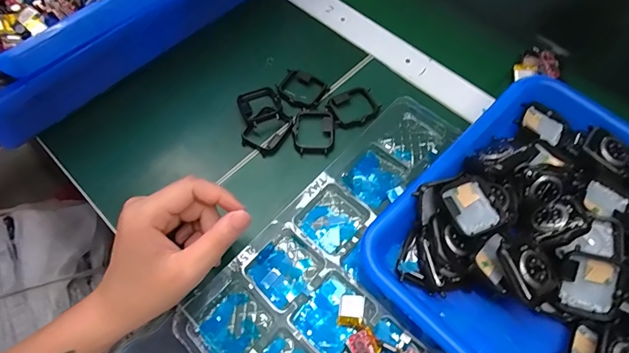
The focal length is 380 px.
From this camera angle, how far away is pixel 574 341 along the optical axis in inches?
10.11

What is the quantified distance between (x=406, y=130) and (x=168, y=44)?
10.19 inches

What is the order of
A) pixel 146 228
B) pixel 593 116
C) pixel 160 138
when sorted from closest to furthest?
pixel 146 228
pixel 593 116
pixel 160 138

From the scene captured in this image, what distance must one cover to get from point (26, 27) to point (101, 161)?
0.618ft

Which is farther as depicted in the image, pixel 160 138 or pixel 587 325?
pixel 160 138

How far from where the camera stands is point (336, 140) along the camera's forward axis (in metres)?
0.347

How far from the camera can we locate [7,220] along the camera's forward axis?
2.339 feet

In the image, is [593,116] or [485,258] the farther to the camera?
[593,116]

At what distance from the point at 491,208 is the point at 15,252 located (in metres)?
0.780

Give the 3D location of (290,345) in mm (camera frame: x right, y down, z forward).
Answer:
(-17, 120, 272)

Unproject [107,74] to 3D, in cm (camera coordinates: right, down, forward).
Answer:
(-19.9, -9.8, 36.7)

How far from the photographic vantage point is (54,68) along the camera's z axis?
0.308 metres

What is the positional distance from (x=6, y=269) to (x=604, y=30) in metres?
1.322

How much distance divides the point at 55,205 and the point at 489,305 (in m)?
0.828

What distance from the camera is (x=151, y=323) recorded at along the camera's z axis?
0.480 meters

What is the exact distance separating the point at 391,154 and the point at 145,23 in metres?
0.254

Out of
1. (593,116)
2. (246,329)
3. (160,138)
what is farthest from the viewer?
(160,138)

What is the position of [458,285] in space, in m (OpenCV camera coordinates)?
(0.099, 0.075, 0.263)

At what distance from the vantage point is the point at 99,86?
14.72 inches

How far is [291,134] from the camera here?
0.348m

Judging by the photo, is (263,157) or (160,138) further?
(160,138)

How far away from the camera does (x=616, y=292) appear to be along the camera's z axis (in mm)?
251

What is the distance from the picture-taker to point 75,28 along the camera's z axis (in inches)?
11.46
